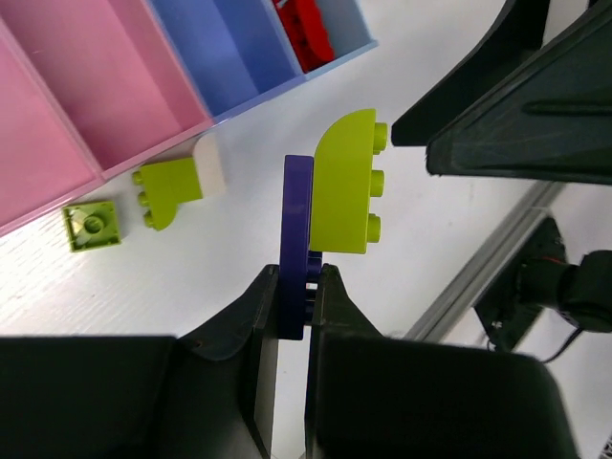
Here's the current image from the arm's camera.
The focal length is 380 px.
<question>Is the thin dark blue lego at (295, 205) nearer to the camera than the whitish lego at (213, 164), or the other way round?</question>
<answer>the thin dark blue lego</answer>
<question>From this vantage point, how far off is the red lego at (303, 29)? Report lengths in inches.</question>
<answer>12 inches</answer>
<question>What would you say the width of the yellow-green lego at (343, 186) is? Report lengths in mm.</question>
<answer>24 millimetres</answer>
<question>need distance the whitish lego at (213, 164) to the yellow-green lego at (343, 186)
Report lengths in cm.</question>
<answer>18 centimetres</answer>
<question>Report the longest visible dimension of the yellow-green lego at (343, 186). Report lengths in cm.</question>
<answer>5 centimetres</answer>
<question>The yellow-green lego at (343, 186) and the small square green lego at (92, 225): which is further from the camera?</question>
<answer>the small square green lego</answer>
